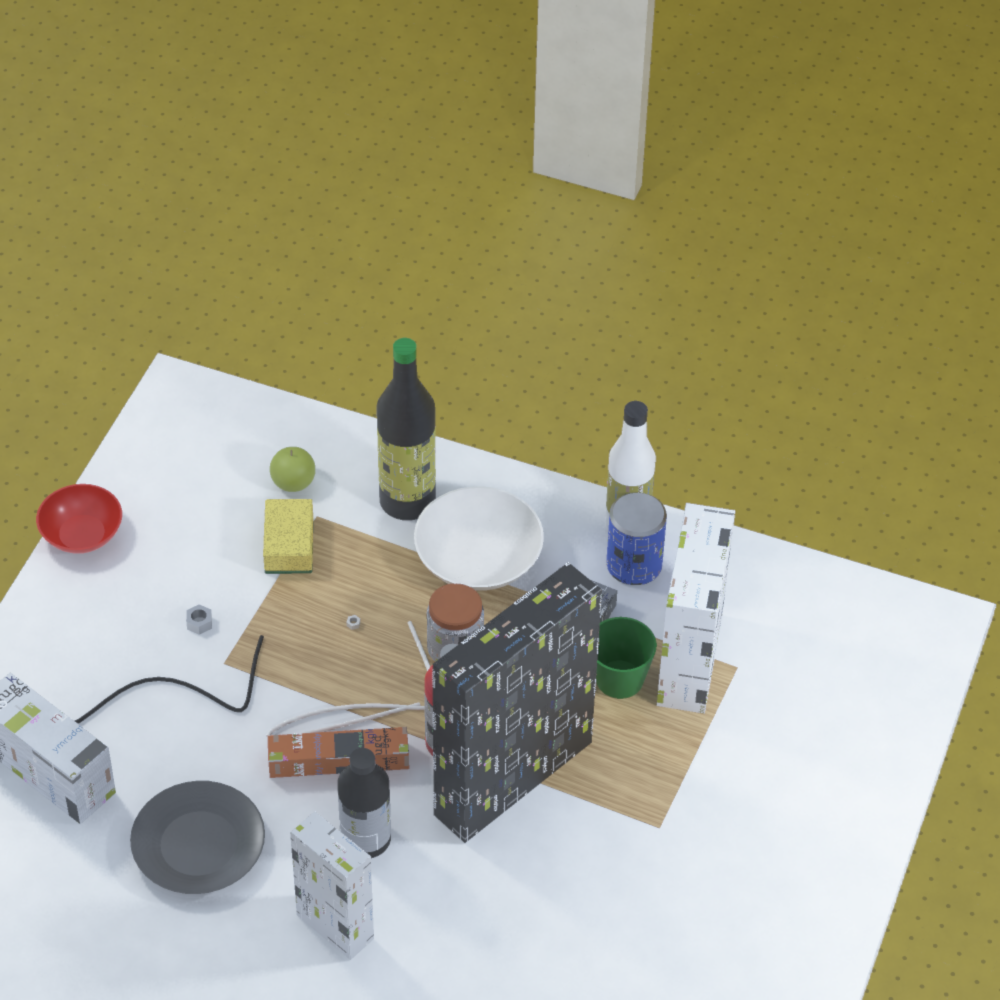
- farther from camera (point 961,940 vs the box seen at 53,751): point 961,940
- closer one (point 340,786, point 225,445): point 340,786
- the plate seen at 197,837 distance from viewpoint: 3.43 m
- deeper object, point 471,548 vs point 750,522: point 750,522
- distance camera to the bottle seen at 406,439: 3.64 m
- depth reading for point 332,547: 3.73 m
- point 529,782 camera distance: 3.47 m
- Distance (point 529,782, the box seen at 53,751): 0.58 m
